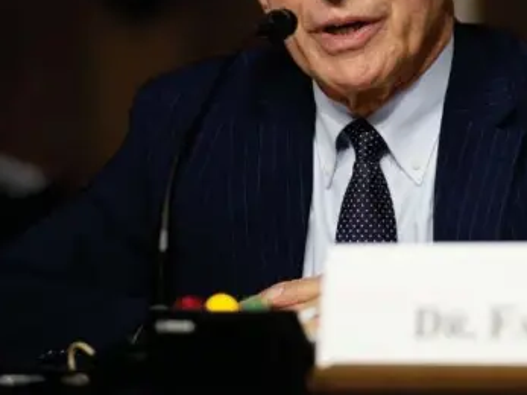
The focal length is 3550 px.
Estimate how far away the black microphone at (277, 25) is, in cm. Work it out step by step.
Opposite edges: (258, 25), (298, 25)
Actual span parallel to the image plane ≈ 5.2 cm
Span in the image = 298 - 258 = 40 px
Distance = focal length × actual span / span in the image = 3550 × 5.2 / 40 = 461.5 cm
